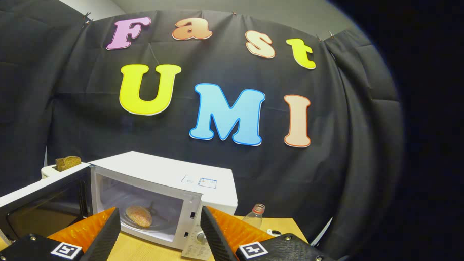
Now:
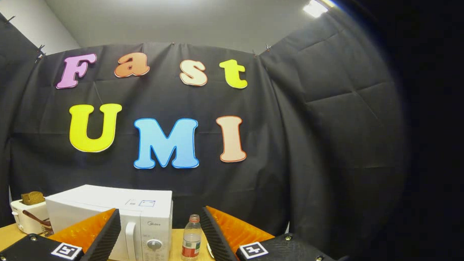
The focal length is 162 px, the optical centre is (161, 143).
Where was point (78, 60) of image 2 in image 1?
[130, 22]
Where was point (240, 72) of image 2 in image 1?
[307, 53]
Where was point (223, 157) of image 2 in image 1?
[287, 140]
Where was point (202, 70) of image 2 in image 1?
[269, 43]
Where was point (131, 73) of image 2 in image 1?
[192, 36]
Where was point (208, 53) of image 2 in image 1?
[273, 28]
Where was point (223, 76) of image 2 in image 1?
[291, 53]
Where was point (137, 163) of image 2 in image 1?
[193, 132]
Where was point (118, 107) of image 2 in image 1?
[177, 68]
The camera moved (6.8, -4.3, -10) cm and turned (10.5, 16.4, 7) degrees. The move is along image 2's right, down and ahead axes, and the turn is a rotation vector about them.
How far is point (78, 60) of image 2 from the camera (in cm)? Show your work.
Match in image 1: (130, 22)
Lens distortion: too large to triangulate
Depth ≈ 102.0 cm
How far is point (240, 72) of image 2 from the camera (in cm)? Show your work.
Match in image 1: (307, 53)
Lens distortion: too large to triangulate
Depth ≈ 100.4 cm
